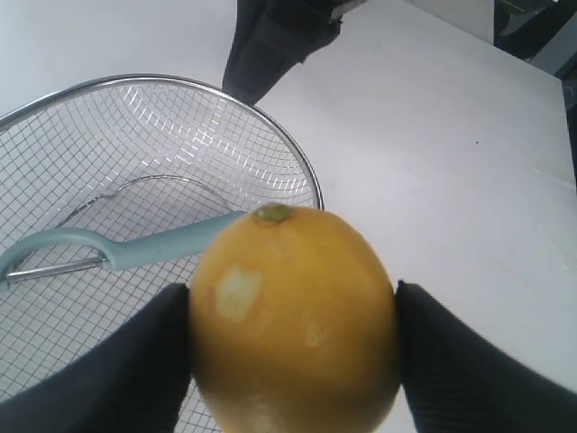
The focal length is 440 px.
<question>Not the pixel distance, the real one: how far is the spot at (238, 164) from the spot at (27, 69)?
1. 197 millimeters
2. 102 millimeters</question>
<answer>1. 197 millimeters</answer>
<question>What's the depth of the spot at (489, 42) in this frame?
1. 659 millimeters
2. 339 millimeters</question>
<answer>1. 659 millimeters</answer>
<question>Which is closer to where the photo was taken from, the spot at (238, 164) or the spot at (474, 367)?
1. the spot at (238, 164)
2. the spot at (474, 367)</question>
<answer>2. the spot at (474, 367)</answer>
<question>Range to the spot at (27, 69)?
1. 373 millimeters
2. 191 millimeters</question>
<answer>1. 373 millimeters</answer>
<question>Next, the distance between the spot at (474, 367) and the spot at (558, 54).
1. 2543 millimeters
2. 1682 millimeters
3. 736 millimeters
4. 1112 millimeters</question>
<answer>3. 736 millimeters</answer>
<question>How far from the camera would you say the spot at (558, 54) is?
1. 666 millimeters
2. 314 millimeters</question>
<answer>1. 666 millimeters</answer>
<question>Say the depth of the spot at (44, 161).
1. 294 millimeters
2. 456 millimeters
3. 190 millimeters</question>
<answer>1. 294 millimeters</answer>
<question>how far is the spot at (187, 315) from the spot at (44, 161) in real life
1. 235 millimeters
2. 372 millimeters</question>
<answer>1. 235 millimeters</answer>
